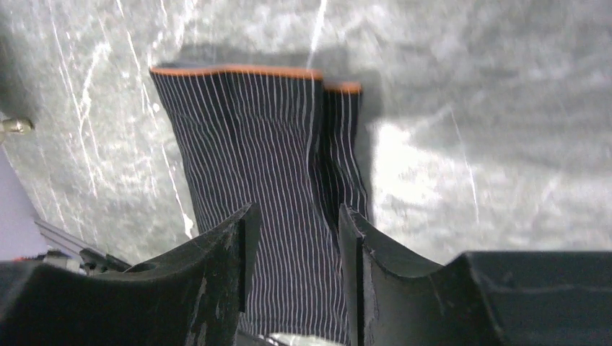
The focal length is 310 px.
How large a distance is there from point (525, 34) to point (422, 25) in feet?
0.141

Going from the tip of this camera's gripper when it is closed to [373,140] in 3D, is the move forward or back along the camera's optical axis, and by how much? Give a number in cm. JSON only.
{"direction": "forward", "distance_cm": 3.7}

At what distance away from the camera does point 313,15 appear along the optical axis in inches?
6.83

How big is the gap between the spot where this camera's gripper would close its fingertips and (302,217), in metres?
0.081

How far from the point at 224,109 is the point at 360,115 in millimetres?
95

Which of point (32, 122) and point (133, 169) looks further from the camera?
point (32, 122)

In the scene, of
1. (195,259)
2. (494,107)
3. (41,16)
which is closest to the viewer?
(195,259)

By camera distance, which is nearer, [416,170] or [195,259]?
[195,259]

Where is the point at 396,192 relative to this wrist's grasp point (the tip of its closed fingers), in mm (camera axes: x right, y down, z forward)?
(58, -6, 43)

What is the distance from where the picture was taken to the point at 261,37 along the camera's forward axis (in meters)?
0.196

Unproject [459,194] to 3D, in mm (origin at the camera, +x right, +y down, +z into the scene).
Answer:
(82, 13, 173)

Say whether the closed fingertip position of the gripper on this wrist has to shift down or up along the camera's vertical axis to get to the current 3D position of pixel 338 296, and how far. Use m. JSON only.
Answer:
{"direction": "down", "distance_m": 0.081}

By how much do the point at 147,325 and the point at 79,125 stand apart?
41.5 centimetres

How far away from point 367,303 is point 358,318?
0.67 inches

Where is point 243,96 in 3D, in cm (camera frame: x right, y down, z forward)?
(-4.4, -4.9, 20.4)

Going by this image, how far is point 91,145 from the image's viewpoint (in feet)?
1.250

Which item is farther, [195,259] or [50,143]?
[50,143]

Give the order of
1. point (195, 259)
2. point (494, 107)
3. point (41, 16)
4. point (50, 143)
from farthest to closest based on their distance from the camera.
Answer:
point (50, 143), point (41, 16), point (494, 107), point (195, 259)

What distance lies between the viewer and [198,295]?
7.0cm

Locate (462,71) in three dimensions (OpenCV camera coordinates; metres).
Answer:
(0.072, -0.048, 0.148)

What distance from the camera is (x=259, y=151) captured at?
222 millimetres

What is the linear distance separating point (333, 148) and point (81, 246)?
59.7cm

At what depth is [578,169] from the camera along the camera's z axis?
14.0 cm

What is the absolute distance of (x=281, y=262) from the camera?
259 millimetres

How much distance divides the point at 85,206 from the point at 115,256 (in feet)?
0.304

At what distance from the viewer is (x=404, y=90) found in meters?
0.165

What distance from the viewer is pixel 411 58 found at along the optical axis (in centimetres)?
15.7
